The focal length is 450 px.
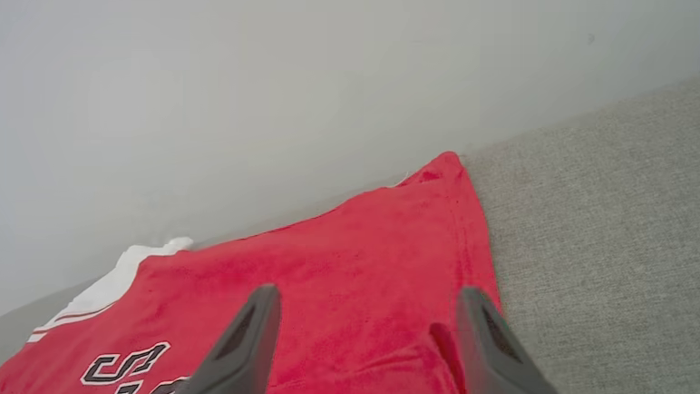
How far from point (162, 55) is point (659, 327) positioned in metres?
0.496

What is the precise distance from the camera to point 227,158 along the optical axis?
22.78 inches

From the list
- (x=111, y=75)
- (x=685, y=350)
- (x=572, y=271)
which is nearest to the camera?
(x=685, y=350)

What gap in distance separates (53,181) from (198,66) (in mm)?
312

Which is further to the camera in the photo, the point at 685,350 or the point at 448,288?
the point at 448,288

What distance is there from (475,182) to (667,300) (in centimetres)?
13.7

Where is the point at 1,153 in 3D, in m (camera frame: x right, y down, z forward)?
(-0.468, -0.058, 0.606)

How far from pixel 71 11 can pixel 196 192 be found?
0.834ft

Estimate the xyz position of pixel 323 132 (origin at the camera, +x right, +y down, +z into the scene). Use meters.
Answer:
(-0.031, -0.076, 0.538)

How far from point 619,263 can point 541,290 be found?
37 mm

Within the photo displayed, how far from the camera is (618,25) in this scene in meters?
0.425

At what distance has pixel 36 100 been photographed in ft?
1.773

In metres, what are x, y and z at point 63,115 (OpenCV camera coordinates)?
(-0.349, -0.098, 0.554)

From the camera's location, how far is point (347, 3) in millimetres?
435

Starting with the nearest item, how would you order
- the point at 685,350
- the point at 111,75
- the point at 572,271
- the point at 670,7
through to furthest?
the point at 685,350
the point at 572,271
the point at 670,7
the point at 111,75

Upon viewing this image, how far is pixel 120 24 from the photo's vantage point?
0.469 m

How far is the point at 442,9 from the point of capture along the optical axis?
1.417ft

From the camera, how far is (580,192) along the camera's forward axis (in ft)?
0.806

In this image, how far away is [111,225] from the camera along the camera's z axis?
68.9 cm

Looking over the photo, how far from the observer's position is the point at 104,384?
30.7cm

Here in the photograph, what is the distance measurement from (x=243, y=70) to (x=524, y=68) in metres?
0.296

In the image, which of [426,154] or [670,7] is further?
[426,154]
